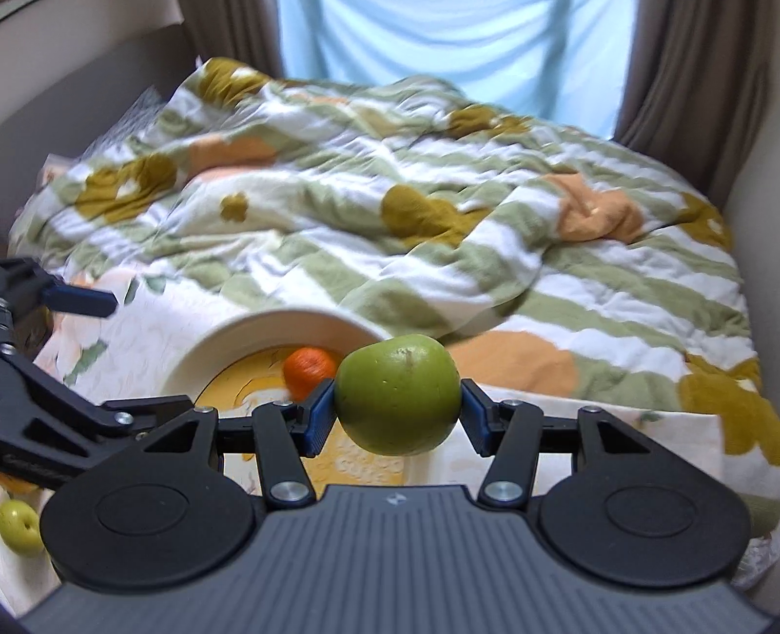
the green apple located at column 396, row 388 width estimate ... 44 mm
farther from viewpoint the grey headboard located at column 152, row 60 vs the small orange fruit located at column 307, row 366 ... The grey headboard
